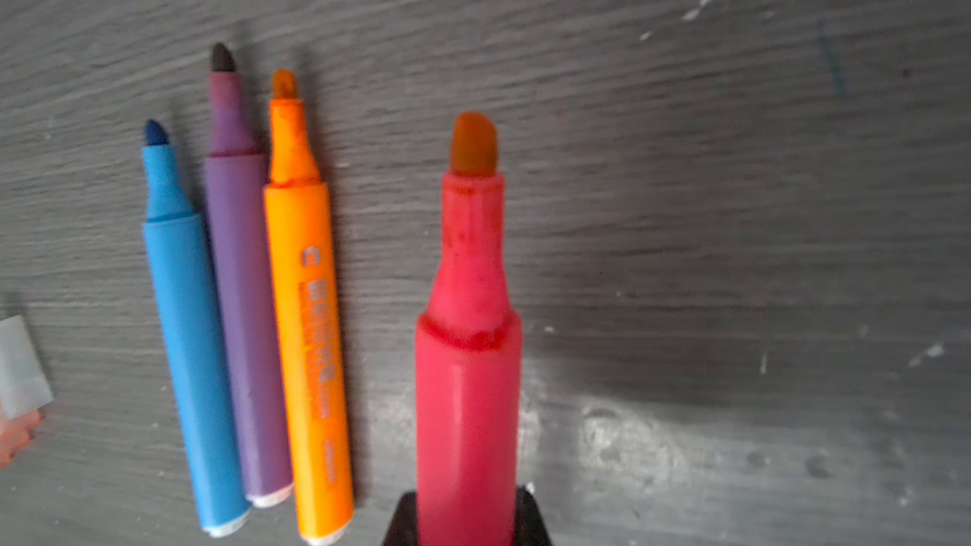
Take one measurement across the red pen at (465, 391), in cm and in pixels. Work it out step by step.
Physical size ≈ 1.4 cm
Edge pixels: (416, 391), (519, 391)
Apparent size = 519 - 416 = 103 px
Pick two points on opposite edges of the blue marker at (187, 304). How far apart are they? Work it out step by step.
Physical size ≈ 12.1 cm
Edge pixels: (153, 120), (230, 533)
Apparent size = √((230 - 153)² + (533 - 120)²) = 420 px
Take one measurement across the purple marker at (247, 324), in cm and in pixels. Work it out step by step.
Physical size ≈ 12.0 cm
Edge pixels: (225, 47), (263, 507)
Apparent size = √((263 - 225)² + (507 - 47)²) = 462 px
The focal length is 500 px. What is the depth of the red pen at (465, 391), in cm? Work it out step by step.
Depth = focal length × physical size / apparent size = 500 × 1.4 / 103 = 6.8 cm
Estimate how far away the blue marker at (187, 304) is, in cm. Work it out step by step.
Depth = focal length × physical size / apparent size = 500 × 12.1 / 420 = 14.4 cm
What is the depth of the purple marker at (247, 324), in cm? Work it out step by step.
Depth = focal length × physical size / apparent size = 500 × 12.0 / 462 = 13.0 cm
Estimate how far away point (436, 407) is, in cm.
6.5
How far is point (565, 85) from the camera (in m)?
0.102
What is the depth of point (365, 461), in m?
0.145
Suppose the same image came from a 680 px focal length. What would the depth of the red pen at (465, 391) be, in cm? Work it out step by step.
Depth = focal length × physical size / apparent size = 680 × 1.4 / 103 = 9.2 cm
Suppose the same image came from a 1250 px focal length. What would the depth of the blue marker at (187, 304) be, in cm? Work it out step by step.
Depth = focal length × physical size / apparent size = 1250 × 12.1 / 420 = 36.0 cm
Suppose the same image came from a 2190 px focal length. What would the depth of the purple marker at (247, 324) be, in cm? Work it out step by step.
Depth = focal length × physical size / apparent size = 2190 × 12.0 / 462 = 56.9 cm
